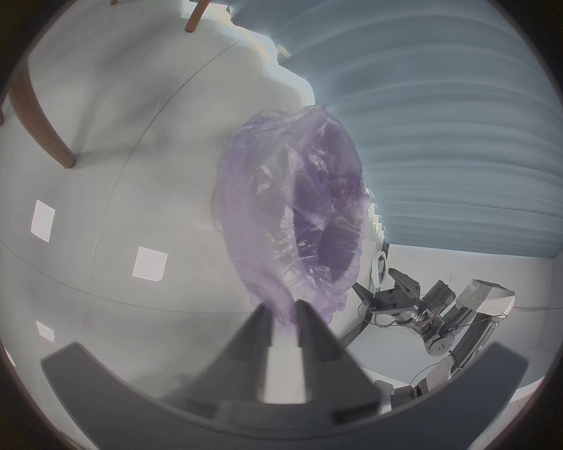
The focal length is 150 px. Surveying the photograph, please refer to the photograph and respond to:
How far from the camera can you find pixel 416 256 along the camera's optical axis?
1.414m

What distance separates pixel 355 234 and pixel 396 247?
1925 millimetres

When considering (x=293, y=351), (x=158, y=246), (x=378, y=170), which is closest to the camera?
(x=158, y=246)

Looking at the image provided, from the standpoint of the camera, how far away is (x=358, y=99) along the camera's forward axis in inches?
15.52

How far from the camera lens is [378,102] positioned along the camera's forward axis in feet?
1.352

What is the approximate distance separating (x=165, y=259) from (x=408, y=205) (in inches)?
49.63

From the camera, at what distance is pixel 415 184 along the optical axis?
2.189 feet

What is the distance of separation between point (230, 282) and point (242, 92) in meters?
0.494

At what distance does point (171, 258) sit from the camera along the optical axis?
0.832ft

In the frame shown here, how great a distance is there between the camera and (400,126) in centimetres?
42.0

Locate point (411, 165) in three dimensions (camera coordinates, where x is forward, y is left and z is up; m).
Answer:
(0.545, -0.603, 0.282)

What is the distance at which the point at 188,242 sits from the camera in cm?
27.7

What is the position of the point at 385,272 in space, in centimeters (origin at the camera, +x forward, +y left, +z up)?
(152.2, -120.7, -55.1)

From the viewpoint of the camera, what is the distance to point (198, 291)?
29.7 centimetres

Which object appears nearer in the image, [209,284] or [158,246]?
[158,246]

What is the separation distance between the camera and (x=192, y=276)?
28.5 centimetres

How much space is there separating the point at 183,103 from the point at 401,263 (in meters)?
2.225

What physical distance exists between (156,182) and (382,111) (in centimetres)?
74.2

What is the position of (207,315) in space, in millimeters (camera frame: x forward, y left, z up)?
(311, 179, -218)

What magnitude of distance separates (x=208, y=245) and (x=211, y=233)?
0.029 meters

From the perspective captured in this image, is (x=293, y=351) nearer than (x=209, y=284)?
No

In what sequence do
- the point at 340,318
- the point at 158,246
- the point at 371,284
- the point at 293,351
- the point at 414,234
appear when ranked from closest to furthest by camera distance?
the point at 158,246, the point at 293,351, the point at 340,318, the point at 414,234, the point at 371,284

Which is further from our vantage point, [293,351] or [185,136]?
[293,351]
